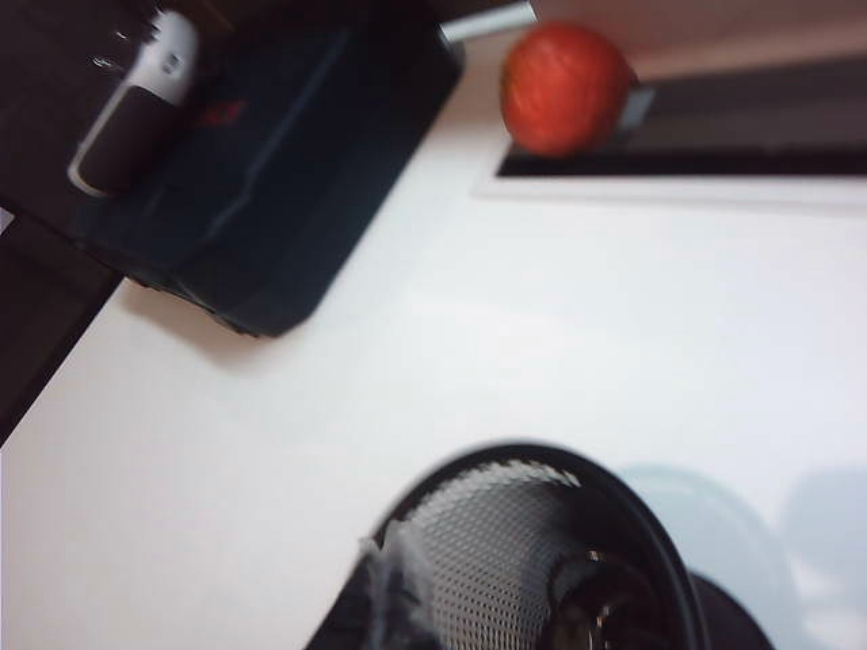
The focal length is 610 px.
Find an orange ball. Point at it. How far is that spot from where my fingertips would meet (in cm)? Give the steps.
Where the fingertips would meet: at (383, 562), depth: about 9.6 cm
Orange ball: at (566, 77), depth: about 32.8 cm
Forward = object depth - fingertip depth = 32.8 - 9.6 = 23.2 cm
Right of the fingertips: about 7.6 cm
Down from the fingertips: about -16.7 cm
Total distance = sqrt(forward^2 + right^2 + down^2) = sqrt(23.2^2 + 7.6^2 + (-16.7)^2) = 29.6 cm
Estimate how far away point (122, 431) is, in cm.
53.0
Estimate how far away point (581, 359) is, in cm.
27.9
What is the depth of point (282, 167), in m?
0.399
